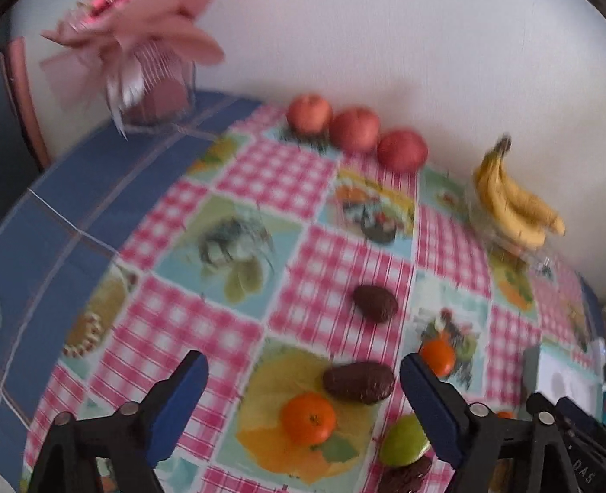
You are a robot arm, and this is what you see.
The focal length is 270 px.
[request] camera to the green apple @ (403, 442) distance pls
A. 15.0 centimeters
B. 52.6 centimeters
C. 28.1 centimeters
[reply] A
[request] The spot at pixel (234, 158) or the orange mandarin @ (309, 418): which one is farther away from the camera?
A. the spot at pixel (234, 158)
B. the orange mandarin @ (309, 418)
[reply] A
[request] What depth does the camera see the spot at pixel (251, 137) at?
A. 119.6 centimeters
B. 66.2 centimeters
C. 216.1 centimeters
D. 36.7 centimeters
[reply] D
